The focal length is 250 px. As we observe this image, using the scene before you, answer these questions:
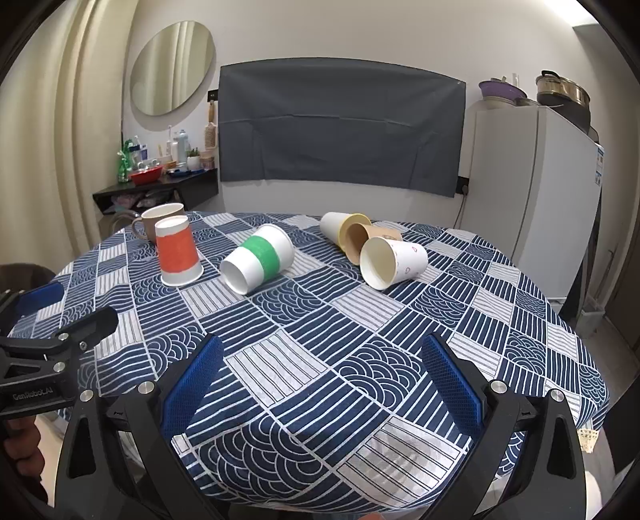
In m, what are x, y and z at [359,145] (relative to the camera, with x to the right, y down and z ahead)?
(0.178, -0.532, 0.986)

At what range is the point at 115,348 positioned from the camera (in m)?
0.203

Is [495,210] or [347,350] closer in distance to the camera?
[347,350]

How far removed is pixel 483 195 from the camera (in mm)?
886

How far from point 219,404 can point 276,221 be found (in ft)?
1.529

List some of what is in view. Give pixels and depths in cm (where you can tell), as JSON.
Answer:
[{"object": "red-banded paper cup", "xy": [178, 252], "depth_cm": 31.1}, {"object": "brown cup", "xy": [360, 240]}, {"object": "green-banded cup", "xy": [258, 258], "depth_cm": 30.9}, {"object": "brown ceramic mug", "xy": [154, 218]}]

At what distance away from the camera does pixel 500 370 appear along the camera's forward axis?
0.675 ft

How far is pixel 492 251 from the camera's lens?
1.625ft

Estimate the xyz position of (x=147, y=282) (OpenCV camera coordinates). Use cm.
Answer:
(-27.5, 2.5, 32.6)

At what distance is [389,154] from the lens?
38.96 inches

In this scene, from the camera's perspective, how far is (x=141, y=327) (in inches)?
9.50

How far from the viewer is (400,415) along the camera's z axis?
6.94 inches

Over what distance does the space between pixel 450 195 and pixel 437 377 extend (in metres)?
1.200

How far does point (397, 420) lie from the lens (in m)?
0.171

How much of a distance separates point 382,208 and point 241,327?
0.994 metres

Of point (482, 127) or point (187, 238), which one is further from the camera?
point (482, 127)

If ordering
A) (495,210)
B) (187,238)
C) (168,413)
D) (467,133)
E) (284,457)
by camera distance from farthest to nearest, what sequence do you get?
1. (467,133)
2. (495,210)
3. (187,238)
4. (284,457)
5. (168,413)

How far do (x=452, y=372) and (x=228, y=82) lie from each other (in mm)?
1301
